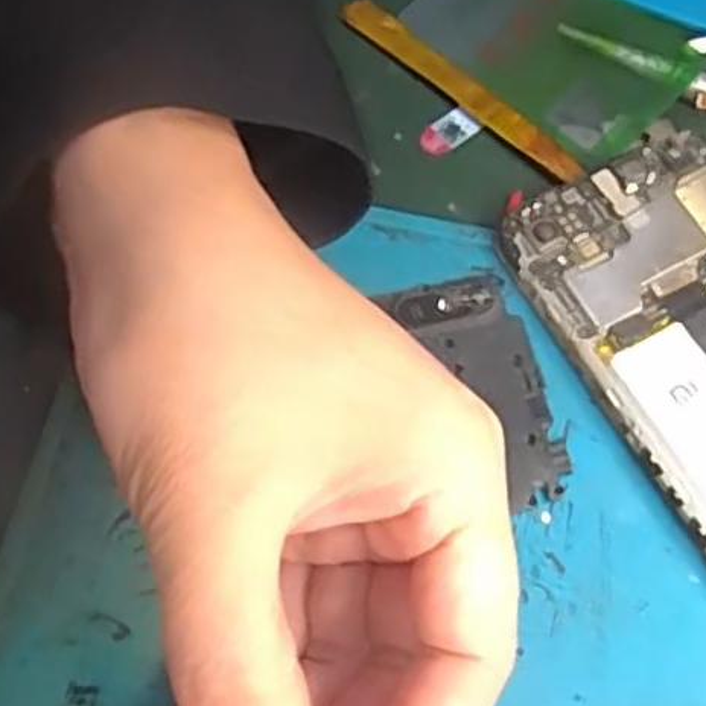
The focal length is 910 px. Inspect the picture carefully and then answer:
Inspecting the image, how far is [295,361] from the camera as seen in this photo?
6.59 inches

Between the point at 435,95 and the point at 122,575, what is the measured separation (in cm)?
17.0

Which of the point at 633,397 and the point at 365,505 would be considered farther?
the point at 633,397

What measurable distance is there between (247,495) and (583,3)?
0.710ft

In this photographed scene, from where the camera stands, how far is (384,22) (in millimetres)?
297

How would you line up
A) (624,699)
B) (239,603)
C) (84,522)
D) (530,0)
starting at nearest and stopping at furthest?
(239,603), (624,699), (84,522), (530,0)

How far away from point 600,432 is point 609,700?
6.8 cm

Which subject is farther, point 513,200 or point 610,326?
point 513,200

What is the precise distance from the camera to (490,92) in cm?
28.8

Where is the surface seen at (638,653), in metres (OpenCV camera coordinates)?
(0.069, 0.073, 0.211)

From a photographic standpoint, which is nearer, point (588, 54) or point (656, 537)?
point (656, 537)

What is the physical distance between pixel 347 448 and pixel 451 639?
42 millimetres

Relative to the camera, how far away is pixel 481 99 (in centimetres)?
28.5

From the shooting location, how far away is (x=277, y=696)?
6.13 inches

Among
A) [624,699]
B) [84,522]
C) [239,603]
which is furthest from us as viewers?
[84,522]

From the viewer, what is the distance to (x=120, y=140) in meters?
0.179

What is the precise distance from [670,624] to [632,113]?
0.155 metres

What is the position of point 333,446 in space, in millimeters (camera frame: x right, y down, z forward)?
(-3, 17, 167)

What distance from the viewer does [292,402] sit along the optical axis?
0.541ft

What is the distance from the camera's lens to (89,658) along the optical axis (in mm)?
217

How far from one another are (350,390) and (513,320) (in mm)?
93

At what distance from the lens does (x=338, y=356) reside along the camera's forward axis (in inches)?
6.74

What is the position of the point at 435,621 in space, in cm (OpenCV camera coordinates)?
(1.6, 5.1, 17.0)
